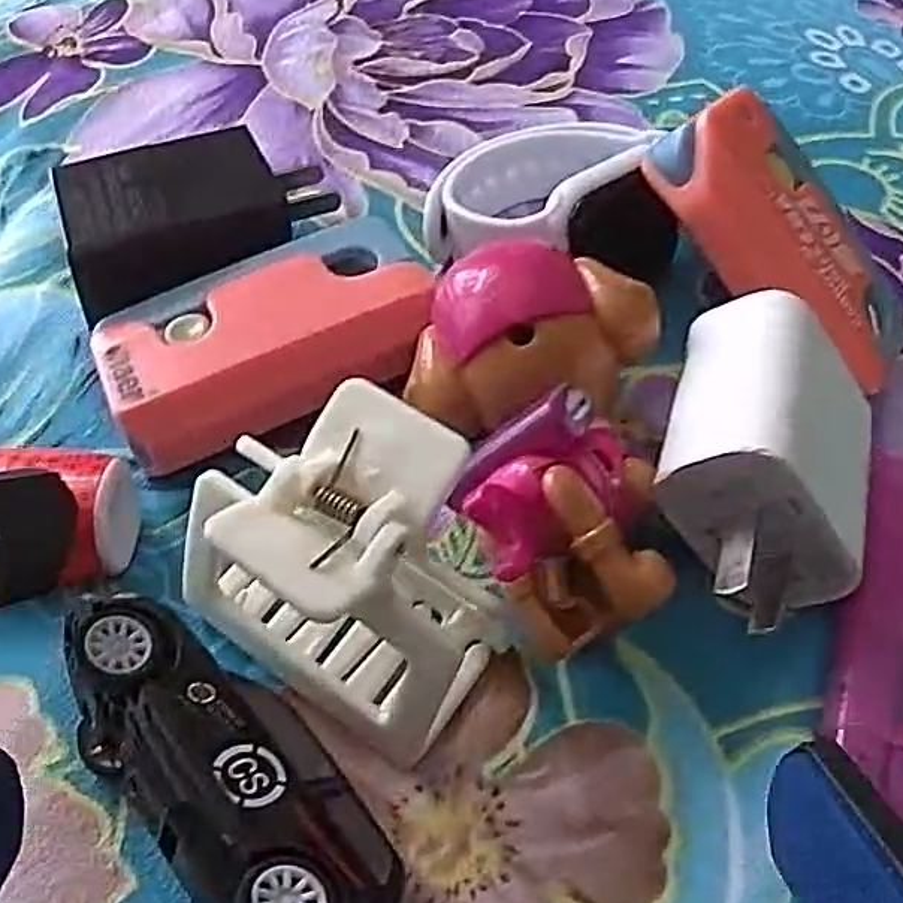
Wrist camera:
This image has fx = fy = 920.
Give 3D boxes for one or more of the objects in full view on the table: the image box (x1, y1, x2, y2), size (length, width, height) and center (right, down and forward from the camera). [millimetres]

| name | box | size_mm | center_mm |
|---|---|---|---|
| white power adapter | [656, 290, 872, 632] | [54, 40, 36] | [56, 4, 158] |

